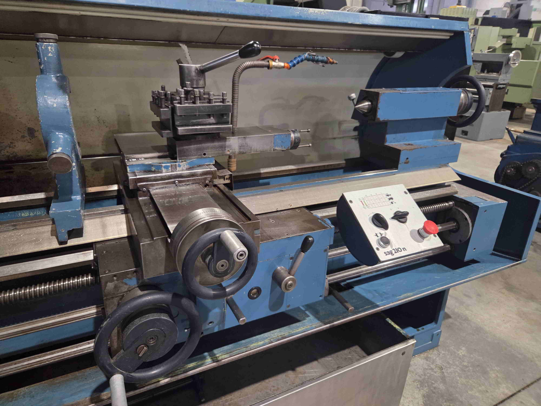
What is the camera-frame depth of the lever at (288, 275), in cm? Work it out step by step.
Edges: (314, 239), (274, 282)
Actual size parallel to the image plane ≈ 14.4 cm
Size in the image = √((314 - 274)² + (282 - 239)²) = 59 px
Focal length ≈ 360 px
Distance = focal length × actual size / size in the image = 360 × 14.4 / 59 = 87.9 cm
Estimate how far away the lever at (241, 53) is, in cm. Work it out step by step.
Edges: (201, 72), (260, 44)
Actual size parallel to the image plane ≈ 16.7 cm
Size in the image = √((260 - 201)² + (72 - 44)²) = 65 px
Distance = focal length × actual size / size in the image = 360 × 16.7 / 65 = 92.5 cm
